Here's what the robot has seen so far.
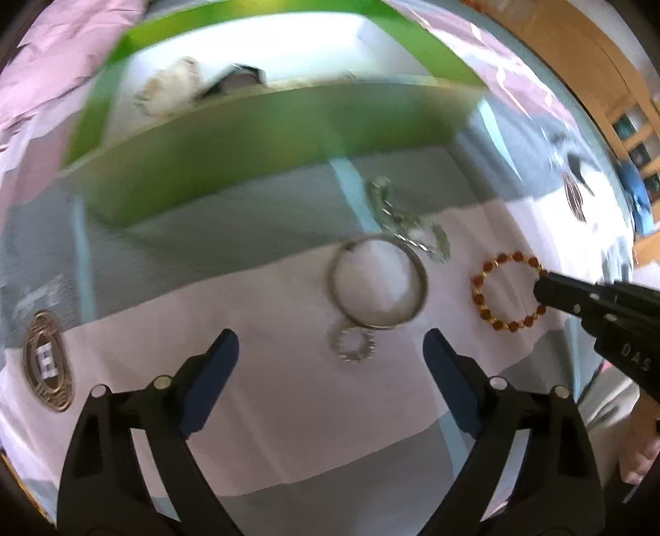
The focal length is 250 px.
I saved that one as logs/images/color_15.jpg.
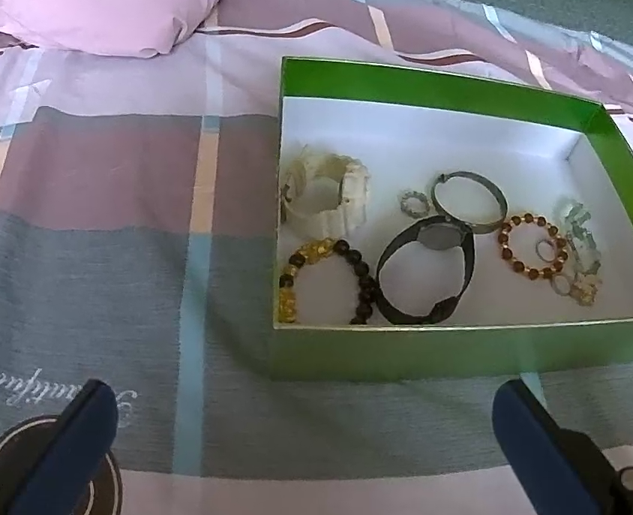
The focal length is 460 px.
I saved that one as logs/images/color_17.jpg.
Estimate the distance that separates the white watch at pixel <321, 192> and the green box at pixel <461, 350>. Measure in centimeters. 14.1 cm.
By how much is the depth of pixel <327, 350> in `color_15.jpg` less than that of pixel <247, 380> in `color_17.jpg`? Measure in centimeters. 11.2 cm.
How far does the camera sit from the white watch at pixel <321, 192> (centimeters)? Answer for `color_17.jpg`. 30.3 cm.
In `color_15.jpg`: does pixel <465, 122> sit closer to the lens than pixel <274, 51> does Yes.
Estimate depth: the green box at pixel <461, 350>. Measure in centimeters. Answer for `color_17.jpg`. 21.9 cm.
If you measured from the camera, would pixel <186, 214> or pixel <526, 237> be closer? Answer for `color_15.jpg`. Pixel <186, 214>.
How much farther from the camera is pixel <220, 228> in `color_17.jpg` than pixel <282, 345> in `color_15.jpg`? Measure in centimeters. 17.0 cm.
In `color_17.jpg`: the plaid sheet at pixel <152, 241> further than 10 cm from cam Yes.
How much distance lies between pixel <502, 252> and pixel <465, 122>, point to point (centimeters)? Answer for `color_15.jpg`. 11.0 cm.
